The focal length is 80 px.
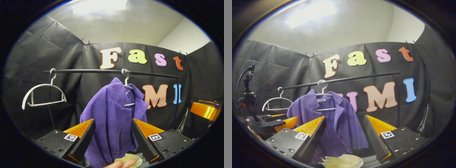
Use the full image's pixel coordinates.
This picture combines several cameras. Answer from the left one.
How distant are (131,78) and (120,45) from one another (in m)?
0.553

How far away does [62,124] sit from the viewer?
1.551 ft

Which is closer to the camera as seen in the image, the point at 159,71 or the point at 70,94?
the point at 70,94

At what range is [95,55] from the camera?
0.837 m

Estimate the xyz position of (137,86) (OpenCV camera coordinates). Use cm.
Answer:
(24.4, 2.9, 68.8)

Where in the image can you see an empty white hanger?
(42, 94)

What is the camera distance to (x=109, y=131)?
17.8 cm

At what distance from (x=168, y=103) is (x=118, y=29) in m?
2.239

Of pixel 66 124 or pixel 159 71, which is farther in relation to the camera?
pixel 159 71

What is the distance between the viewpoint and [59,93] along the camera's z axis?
49.2cm

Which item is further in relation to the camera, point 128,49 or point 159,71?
point 128,49

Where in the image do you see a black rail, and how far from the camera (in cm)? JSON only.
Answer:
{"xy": [95, 71], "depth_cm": 30.9}

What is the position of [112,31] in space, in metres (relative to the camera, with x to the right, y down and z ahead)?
(0.012, -1.714, 1.645)

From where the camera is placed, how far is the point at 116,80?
0.269 meters

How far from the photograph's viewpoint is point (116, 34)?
1.789 m

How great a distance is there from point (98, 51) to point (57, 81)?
634mm

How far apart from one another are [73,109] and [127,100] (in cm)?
65.8

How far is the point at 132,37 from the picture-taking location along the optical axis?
1841mm

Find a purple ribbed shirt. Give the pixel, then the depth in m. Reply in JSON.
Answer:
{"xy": [114, 109], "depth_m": 0.199}

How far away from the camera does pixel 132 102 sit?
33.0 centimetres
